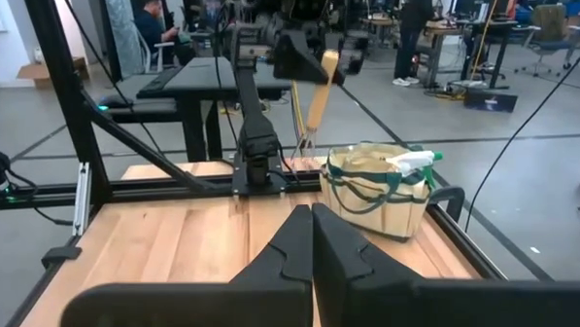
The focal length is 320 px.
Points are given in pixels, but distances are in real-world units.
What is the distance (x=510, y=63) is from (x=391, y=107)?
3.242 metres

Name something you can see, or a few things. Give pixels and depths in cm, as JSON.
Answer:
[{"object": "green spray bottle", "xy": [411, 162], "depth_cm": 56.9}]

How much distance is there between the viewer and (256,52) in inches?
15.12

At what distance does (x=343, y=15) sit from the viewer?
15.58 inches

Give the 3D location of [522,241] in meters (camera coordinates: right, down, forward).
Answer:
(1.376, 0.464, 1.891)

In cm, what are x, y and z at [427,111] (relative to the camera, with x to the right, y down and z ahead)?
(174.2, -65.7, 401.9)

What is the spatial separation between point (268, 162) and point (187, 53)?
12.128ft

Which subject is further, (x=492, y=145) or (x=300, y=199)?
(x=492, y=145)

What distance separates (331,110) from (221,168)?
3.312 m

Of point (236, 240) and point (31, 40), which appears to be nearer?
point (236, 240)

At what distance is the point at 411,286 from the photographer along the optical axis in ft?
0.132

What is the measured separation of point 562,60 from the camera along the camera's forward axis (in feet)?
19.730

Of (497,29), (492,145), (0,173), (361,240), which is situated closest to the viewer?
(361,240)

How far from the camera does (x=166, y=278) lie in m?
0.520

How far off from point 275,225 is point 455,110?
4.080 m

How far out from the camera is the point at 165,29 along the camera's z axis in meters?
4.200

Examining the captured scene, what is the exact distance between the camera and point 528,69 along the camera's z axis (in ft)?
18.522

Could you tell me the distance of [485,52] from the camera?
4628 mm
